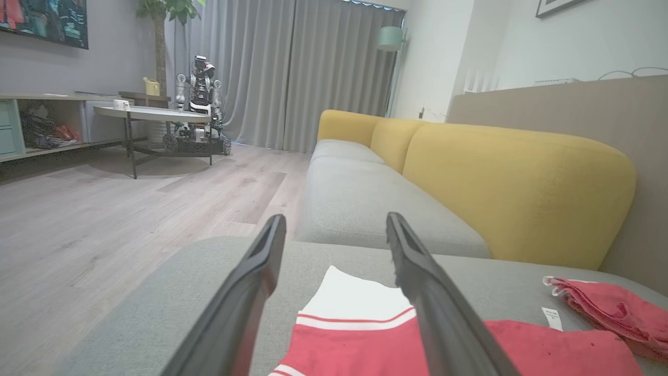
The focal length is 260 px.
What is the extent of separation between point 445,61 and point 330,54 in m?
1.85

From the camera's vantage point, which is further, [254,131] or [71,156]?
[254,131]

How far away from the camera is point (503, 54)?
173.4cm

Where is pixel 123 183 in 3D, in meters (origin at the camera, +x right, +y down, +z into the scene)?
(-1.384, 0.021, 1.652)

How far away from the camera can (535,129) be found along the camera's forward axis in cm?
107.6

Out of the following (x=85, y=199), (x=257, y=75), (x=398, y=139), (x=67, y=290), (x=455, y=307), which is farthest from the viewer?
(x=257, y=75)

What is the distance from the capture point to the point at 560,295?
1.410 ft

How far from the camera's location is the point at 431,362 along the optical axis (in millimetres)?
63

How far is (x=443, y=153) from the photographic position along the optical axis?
1226 millimetres

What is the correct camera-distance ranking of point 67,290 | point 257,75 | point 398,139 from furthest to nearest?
point 257,75 → point 398,139 → point 67,290

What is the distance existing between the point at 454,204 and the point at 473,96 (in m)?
0.94

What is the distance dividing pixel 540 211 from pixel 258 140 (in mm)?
3425

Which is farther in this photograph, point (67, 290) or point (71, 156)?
point (71, 156)

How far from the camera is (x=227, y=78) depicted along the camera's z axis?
3441 mm

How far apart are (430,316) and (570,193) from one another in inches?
32.92

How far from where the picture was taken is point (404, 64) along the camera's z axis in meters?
3.06

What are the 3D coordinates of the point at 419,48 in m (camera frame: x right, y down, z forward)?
(0.898, -1.361, 2.602)

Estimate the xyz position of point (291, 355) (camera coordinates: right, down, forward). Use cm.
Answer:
(-4.4, 19.1, 27.3)

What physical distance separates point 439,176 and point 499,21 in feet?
4.46

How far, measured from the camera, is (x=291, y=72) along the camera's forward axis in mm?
3445

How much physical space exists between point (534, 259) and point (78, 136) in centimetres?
274.2

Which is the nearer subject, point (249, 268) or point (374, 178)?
point (249, 268)

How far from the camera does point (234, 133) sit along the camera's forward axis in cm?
359.4
